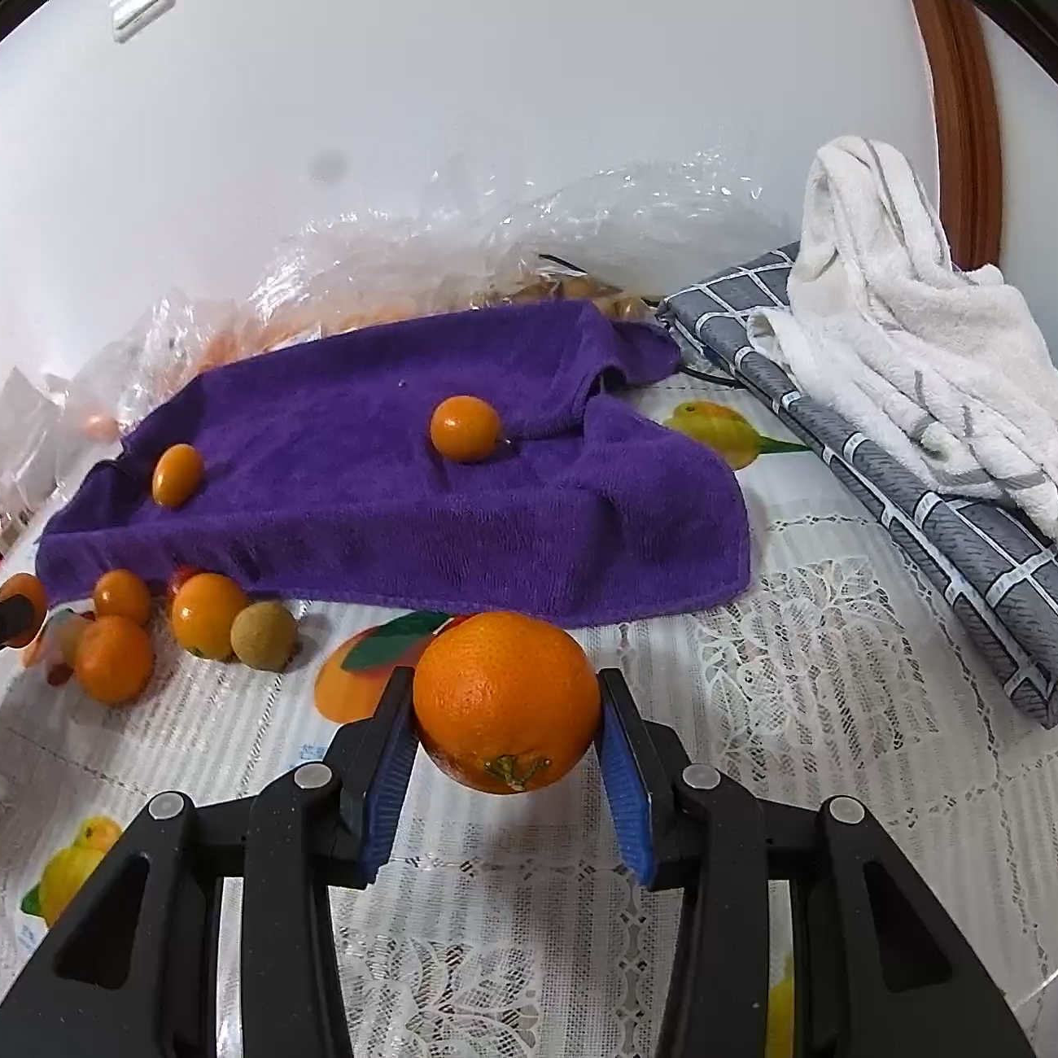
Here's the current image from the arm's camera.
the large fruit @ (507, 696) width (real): 3.9 centimeters
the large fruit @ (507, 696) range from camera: 9.4 centimeters
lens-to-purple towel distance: 15.1 centimeters
